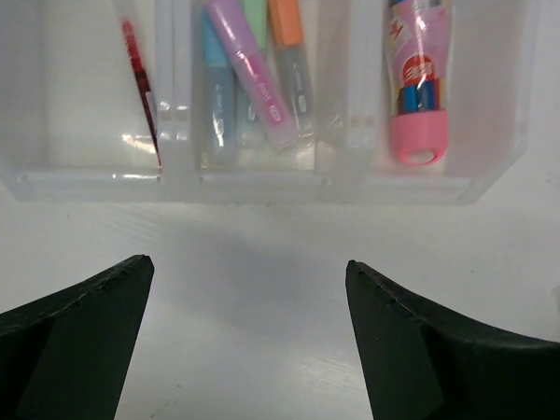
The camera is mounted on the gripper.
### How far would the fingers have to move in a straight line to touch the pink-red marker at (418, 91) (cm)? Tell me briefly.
roughly 21.6 centimeters

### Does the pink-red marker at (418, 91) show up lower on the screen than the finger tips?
No.

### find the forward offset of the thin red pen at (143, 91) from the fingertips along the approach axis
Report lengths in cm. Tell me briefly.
Something like 18.0 centimeters.

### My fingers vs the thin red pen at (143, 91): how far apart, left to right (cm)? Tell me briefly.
I'd say 8.8 centimeters left.

